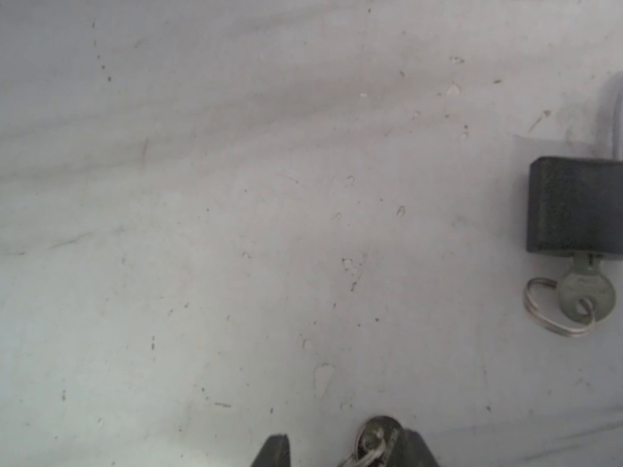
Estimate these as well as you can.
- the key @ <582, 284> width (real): 0.6 inches
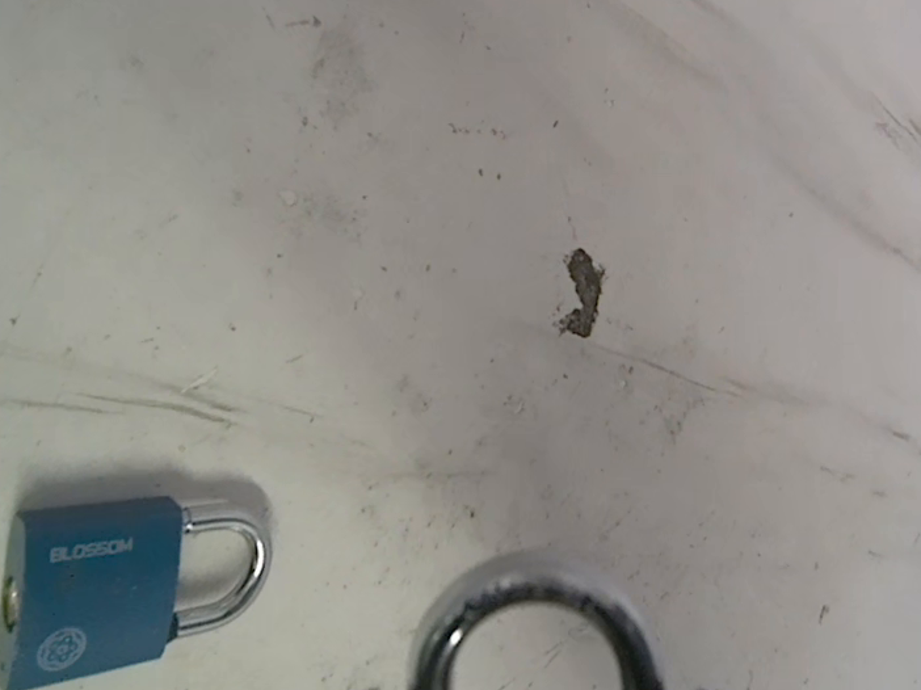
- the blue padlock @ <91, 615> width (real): 1.5 inches
